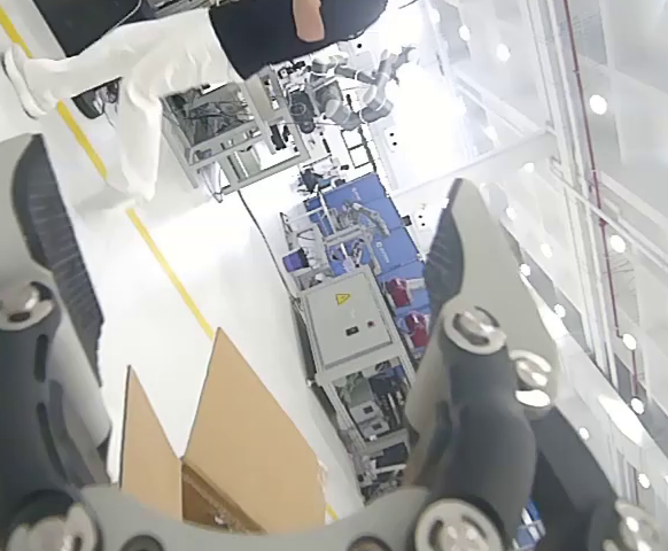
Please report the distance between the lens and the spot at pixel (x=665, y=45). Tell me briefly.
Seen from the camera, the spot at pixel (x=665, y=45) lies at a depth of 4983 millimetres.
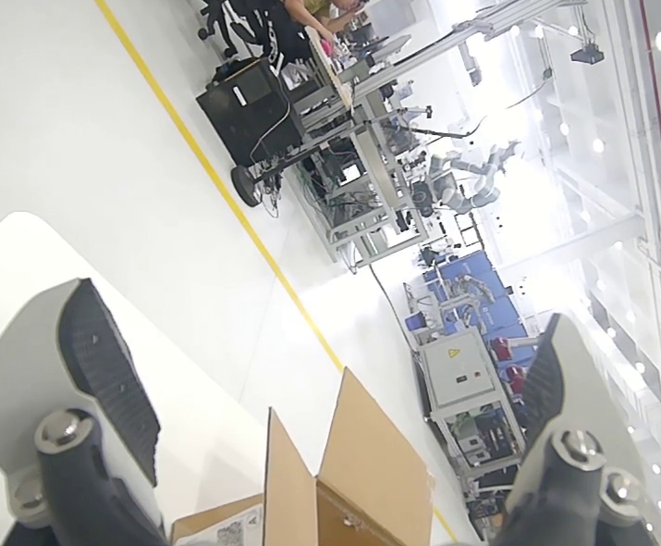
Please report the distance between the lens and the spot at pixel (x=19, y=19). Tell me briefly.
Seen from the camera, the spot at pixel (x=19, y=19) lies at a depth of 1569 millimetres.
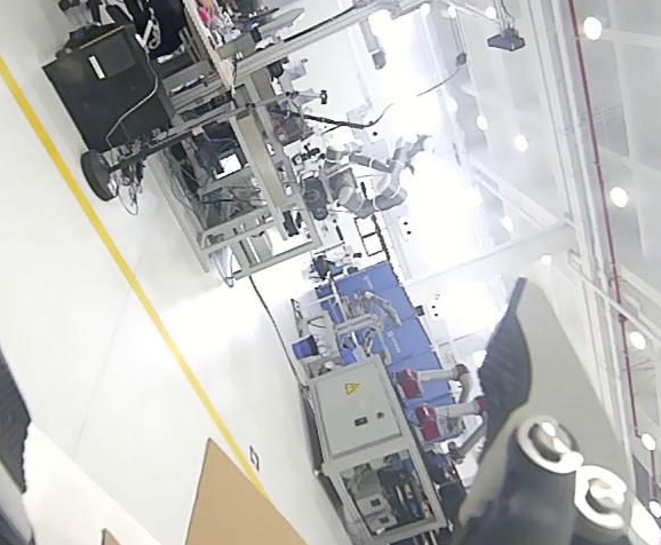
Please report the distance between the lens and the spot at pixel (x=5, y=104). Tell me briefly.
Seen from the camera, the spot at pixel (x=5, y=104) lies at a depth of 2048 millimetres.
